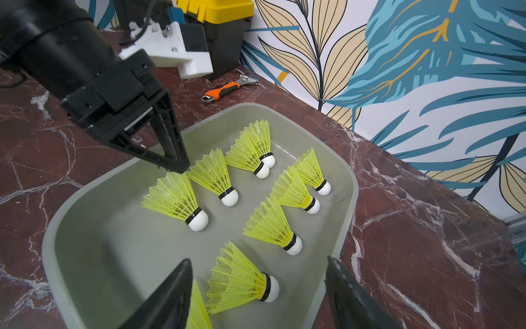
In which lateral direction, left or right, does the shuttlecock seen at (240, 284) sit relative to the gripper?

left

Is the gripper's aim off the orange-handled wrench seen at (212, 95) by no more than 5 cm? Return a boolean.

False

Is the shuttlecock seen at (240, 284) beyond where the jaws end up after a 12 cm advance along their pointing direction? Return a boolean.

False

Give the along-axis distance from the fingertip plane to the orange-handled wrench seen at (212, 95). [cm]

39.3

